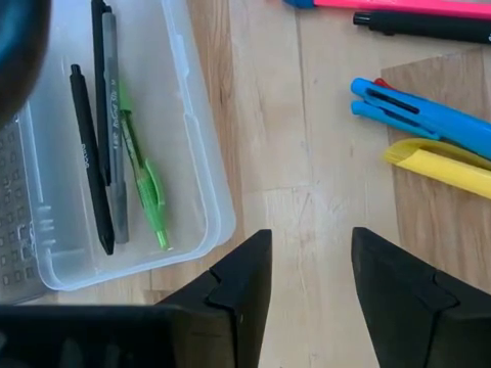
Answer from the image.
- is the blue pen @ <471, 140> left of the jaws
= no
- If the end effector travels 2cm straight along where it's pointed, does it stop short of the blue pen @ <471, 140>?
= yes
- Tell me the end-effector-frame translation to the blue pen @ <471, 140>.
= 7.2cm right, 2.5cm up and 4.7cm forward
